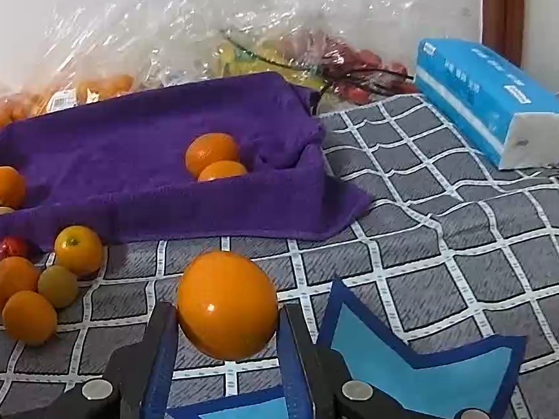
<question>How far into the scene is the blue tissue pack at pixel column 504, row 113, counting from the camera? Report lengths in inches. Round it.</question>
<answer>10 in</answer>
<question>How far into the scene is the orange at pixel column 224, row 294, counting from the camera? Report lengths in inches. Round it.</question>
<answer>4 in</answer>
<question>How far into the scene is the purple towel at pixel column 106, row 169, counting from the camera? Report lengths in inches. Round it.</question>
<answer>14 in</answer>
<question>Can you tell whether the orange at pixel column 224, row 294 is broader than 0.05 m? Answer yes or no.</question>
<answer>no</answer>
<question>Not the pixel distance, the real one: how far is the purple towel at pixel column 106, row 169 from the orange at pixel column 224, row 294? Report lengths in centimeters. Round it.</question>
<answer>28 cm</answer>
